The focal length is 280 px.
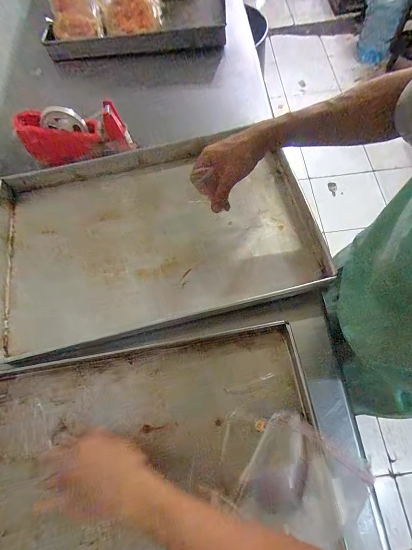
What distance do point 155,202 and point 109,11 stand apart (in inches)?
22.27

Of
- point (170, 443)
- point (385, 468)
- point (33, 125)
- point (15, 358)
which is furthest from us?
point (385, 468)

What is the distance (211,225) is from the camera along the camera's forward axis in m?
0.58

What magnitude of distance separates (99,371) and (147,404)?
0.10 metres

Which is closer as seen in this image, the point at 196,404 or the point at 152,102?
the point at 196,404

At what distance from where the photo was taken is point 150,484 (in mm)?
367

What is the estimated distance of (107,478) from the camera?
37.8 cm

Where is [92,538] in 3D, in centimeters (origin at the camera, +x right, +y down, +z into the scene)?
(-15.1, 35.0, 35.2)

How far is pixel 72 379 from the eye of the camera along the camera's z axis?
0.46 meters

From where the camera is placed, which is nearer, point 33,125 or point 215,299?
point 215,299

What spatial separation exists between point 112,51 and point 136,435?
37.04 inches

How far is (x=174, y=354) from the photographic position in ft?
1.50

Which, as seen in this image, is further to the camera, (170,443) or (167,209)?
(167,209)

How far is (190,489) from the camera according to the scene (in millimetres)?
357

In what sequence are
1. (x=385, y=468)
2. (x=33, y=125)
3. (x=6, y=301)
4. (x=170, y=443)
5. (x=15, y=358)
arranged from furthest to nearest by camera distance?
(x=385, y=468), (x=33, y=125), (x=6, y=301), (x=15, y=358), (x=170, y=443)

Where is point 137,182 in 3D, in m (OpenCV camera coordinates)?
(-0.142, -0.190, 0.643)

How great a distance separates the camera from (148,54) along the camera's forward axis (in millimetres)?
871

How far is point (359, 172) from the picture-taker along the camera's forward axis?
1.77m

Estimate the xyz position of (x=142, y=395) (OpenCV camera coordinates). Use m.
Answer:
(-0.100, 0.192, 0.439)

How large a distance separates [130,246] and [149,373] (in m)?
0.26

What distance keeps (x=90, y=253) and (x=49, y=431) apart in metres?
0.32

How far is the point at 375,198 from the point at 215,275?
1716 mm

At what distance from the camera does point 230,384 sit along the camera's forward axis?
43.3 cm
